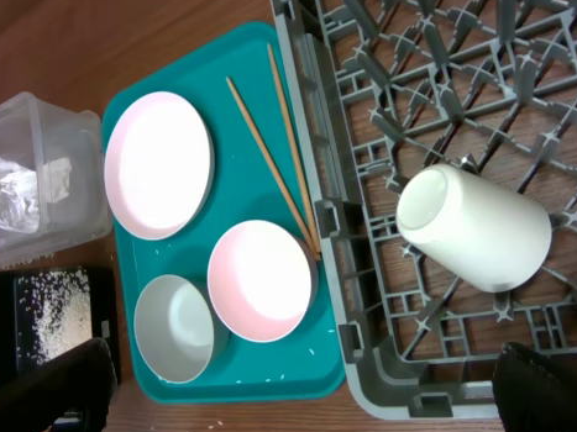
Estimate the distance from the camera to the point at 209,343.
18.9 in.
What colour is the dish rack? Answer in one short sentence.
The dish rack is grey.
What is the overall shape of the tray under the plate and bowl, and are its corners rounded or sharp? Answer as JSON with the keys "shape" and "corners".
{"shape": "rectangle", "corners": "rounded"}
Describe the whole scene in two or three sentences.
A tray holding a plate, a bowl, a cup and a pair of thin sticks like chopsticks sits on a wooden surface beside a dish rack. Another cup lies on its side in the rack. On the left are a clear plastic container and a black container with small pale grains in it.
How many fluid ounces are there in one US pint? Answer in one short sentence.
There are 16 US fluid ounces in one US pint.
